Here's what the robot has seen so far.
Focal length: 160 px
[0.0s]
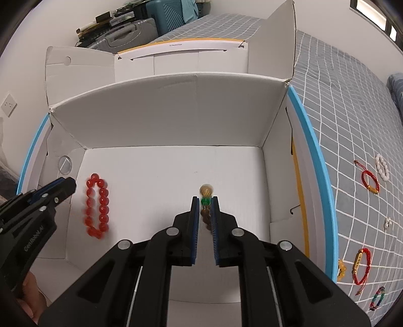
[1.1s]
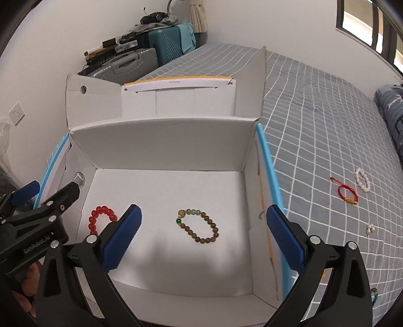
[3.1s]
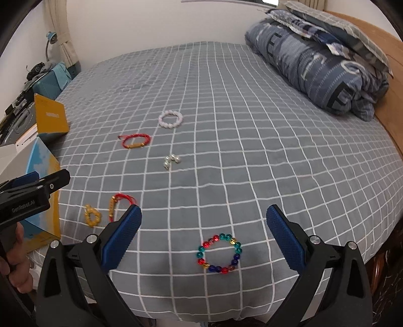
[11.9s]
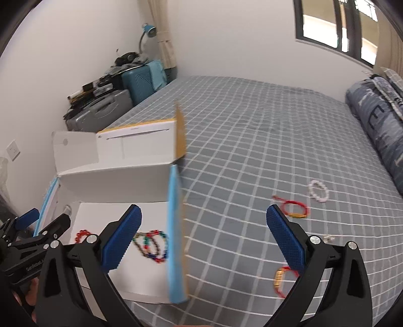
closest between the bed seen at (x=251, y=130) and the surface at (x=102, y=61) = the bed seen at (x=251, y=130)
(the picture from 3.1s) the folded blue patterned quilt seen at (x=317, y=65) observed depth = 37 centimetres
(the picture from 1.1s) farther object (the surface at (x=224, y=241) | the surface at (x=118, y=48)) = the surface at (x=118, y=48)
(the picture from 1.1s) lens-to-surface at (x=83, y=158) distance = 25 centimetres
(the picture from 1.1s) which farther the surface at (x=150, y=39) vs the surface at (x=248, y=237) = the surface at (x=150, y=39)
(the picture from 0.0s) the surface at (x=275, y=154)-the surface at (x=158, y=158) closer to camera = the surface at (x=275, y=154)
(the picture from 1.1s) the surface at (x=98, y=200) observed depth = 25 centimetres
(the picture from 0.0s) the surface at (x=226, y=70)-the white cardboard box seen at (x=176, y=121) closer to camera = the white cardboard box seen at (x=176, y=121)
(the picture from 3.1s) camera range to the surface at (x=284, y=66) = 56 centimetres
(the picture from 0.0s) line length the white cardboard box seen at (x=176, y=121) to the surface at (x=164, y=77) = 6 centimetres
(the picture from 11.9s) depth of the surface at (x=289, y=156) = 47 centimetres
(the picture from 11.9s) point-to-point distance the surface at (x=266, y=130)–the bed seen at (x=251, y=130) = 6 centimetres
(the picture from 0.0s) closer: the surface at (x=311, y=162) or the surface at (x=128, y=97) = the surface at (x=311, y=162)
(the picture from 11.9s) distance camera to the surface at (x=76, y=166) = 35 centimetres
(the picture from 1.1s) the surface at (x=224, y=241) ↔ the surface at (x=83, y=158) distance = 32 centimetres
